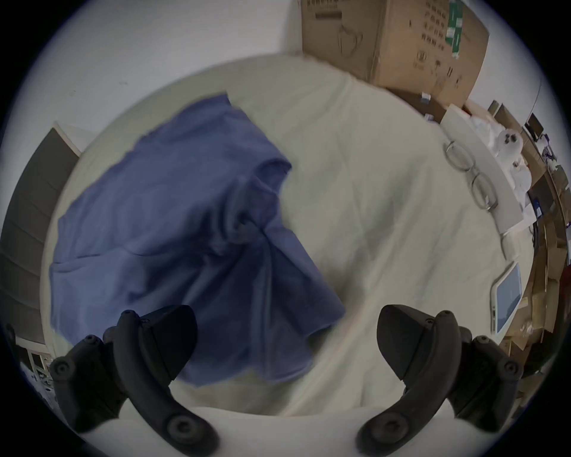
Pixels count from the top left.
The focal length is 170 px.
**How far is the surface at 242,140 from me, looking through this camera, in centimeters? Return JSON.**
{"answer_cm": 14.7}

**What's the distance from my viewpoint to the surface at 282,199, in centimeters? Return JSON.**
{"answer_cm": 14.6}

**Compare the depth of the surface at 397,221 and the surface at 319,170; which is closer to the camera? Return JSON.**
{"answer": "surface at 397,221"}

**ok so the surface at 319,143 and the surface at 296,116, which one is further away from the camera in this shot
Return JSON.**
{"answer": "surface at 296,116"}

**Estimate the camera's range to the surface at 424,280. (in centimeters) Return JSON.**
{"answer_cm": 11.1}

